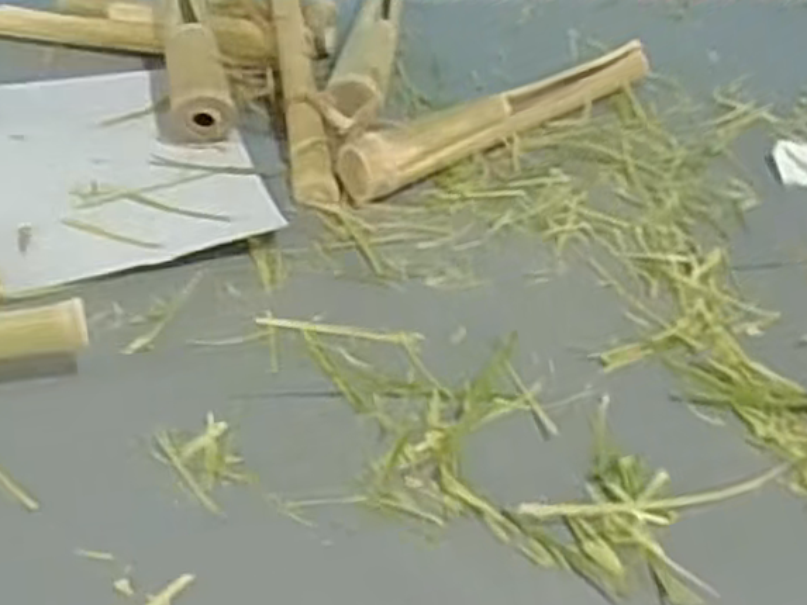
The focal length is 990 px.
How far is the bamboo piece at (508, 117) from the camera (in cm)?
61.3
